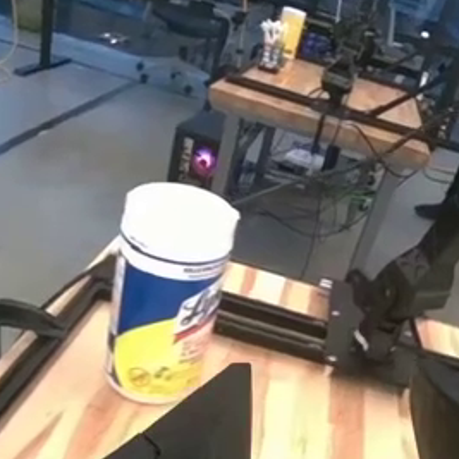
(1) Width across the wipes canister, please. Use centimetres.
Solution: 10.2
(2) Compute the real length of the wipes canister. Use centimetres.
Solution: 22.7
